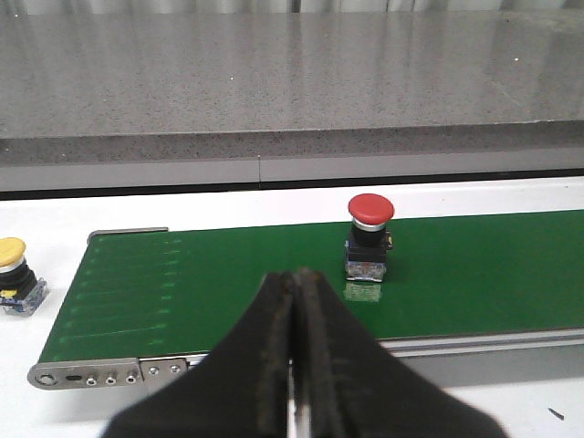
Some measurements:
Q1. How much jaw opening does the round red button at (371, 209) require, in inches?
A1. 1.4 in

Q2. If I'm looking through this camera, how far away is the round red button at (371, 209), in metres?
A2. The camera is 0.366 m from the round red button at (371, 209).

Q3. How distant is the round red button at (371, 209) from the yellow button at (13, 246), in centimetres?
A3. approx 34.0 cm

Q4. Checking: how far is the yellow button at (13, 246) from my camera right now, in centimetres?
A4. Approximately 43.0 cm.

